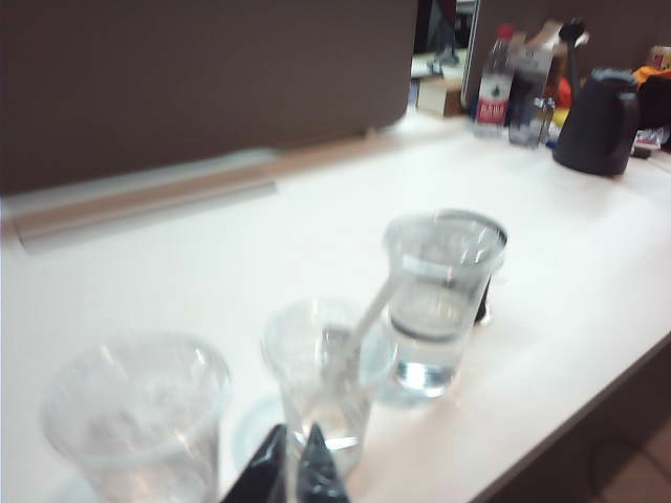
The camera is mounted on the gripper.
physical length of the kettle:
7.5 inches
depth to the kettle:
34.4 inches
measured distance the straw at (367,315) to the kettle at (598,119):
29.5 inches
